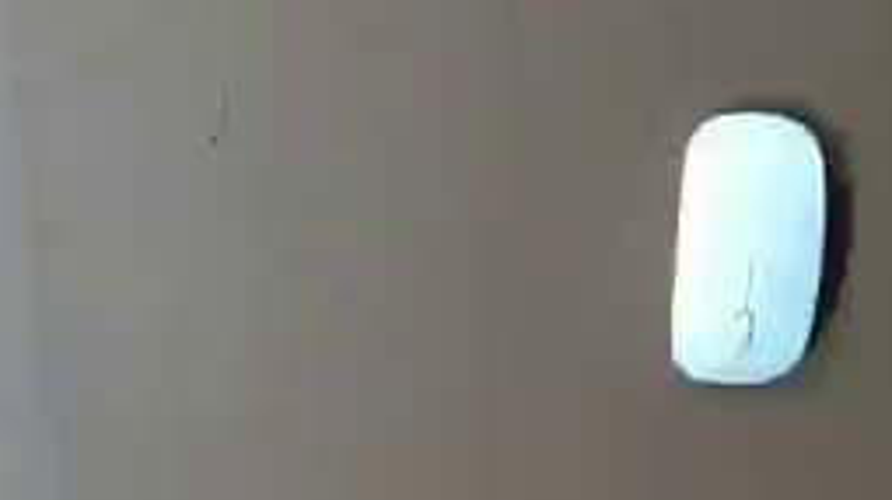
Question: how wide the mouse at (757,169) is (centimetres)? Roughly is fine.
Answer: 6cm.

